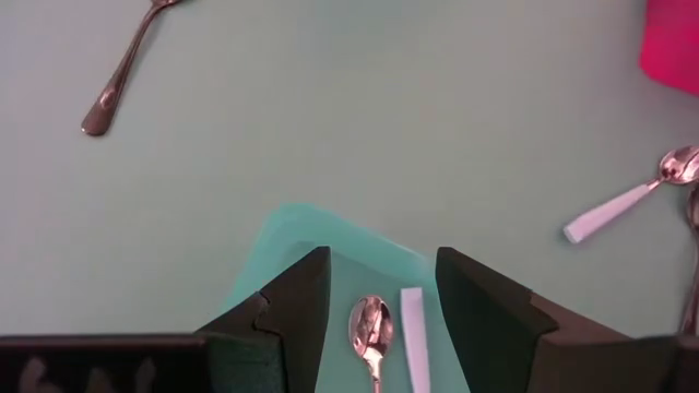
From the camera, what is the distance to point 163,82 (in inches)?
10.41

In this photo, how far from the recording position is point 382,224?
258 mm

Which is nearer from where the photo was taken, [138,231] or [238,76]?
[138,231]

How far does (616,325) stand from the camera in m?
0.261

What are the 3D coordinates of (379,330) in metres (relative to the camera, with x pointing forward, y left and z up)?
(0.233, -0.018, -0.086)

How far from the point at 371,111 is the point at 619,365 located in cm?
25.5

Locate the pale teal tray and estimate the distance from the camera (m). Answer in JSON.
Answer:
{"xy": [285, 236], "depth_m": 0.248}

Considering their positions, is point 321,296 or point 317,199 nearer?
point 321,296

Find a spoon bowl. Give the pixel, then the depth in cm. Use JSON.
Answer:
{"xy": [371, 326], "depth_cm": 23.2}

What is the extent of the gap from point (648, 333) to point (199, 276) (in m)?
0.329

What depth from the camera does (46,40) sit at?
10.27 inches

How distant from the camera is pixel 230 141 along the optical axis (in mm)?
260

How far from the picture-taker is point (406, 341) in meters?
0.237

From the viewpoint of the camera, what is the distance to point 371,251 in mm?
252

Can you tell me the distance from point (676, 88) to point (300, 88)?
344 mm

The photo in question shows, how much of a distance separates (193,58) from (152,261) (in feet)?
0.511

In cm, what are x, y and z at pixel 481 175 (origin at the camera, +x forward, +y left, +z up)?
(27.8, -10.1, 2.0)

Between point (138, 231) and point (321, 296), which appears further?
point (138, 231)

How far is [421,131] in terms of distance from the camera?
0.281m

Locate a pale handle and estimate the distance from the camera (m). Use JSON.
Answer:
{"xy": [413, 326], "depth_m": 0.239}
